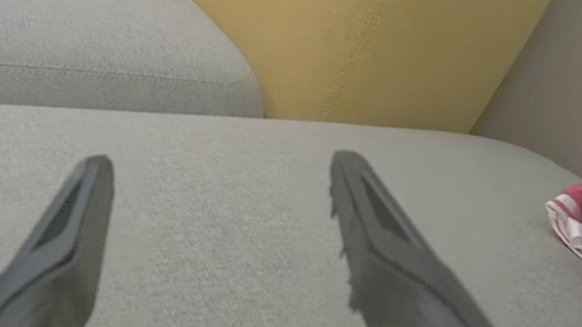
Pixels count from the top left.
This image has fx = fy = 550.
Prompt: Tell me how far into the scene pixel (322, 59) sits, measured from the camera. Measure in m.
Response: 0.658 meters

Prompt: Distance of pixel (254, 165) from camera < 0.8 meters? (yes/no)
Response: yes

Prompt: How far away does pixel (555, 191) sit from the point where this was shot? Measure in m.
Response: 0.563 meters

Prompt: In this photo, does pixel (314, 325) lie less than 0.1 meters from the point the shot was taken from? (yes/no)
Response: no

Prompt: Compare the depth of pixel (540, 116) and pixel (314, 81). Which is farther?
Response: pixel (540, 116)

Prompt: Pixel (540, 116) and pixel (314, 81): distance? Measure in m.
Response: 0.334 meters

